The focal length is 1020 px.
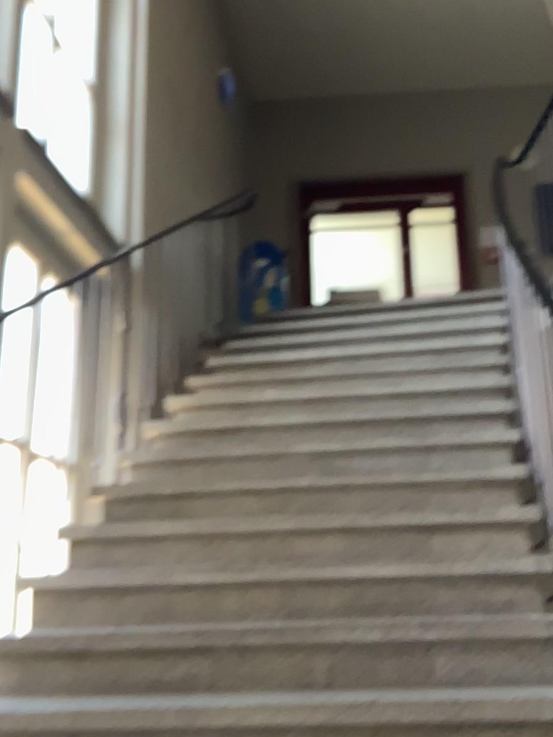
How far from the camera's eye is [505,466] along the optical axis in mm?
3766

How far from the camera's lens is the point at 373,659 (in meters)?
2.80

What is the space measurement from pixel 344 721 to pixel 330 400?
238cm

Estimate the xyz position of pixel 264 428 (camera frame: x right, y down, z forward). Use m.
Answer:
(-0.05, 0.25, 4.38)

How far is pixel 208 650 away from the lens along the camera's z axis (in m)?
2.91

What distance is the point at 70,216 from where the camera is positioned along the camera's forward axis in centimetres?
457

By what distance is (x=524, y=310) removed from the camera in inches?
115

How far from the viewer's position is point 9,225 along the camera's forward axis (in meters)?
4.37

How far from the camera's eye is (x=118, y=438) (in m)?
4.35

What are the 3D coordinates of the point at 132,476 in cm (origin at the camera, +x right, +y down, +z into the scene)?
(-55, 41, 398)

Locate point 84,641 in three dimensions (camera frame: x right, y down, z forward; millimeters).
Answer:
(-540, 766, 2998)

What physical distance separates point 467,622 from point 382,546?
49 cm

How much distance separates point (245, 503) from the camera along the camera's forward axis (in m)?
3.64

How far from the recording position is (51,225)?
179 inches
